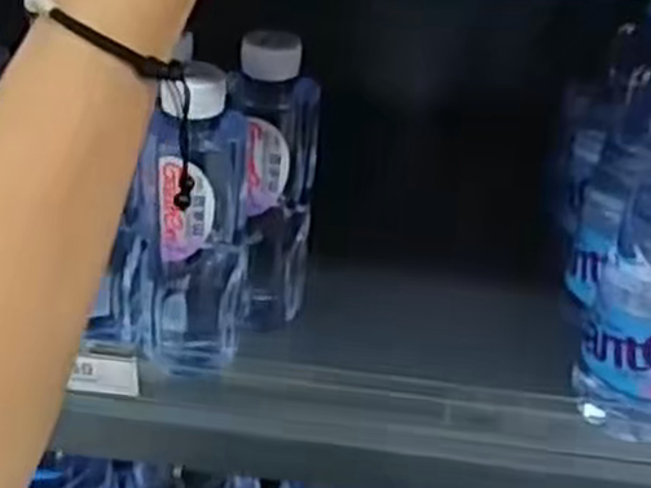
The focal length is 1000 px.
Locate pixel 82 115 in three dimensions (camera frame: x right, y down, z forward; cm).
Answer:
(-7.4, -3.9, 30.4)

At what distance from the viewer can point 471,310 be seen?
74.9 cm

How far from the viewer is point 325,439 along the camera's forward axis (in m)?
0.564

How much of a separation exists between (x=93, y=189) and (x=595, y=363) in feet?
1.087

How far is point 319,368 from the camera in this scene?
56.8cm

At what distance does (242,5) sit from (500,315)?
31.4 cm

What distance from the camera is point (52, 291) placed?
31.7 centimetres

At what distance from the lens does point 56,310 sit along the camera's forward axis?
0.322 metres

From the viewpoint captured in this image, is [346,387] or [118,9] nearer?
[118,9]

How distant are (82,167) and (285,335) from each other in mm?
320

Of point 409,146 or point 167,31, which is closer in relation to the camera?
point 167,31

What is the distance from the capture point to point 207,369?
571mm

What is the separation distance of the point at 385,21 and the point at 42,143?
54.1cm

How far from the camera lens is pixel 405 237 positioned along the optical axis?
2.609 feet

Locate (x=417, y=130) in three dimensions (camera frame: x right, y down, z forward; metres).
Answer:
(0.074, -0.091, 0.811)

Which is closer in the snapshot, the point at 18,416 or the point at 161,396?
the point at 18,416

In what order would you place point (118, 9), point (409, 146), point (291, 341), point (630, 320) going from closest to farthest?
point (118, 9) < point (630, 320) < point (291, 341) < point (409, 146)

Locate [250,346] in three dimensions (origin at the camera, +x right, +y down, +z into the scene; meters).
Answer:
(-0.046, 0.063, 0.608)

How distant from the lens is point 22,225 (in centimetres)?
30.6

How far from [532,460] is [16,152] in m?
0.363

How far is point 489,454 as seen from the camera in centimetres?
55.8

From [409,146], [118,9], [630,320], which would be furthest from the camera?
[409,146]

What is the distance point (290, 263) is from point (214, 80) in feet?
0.481
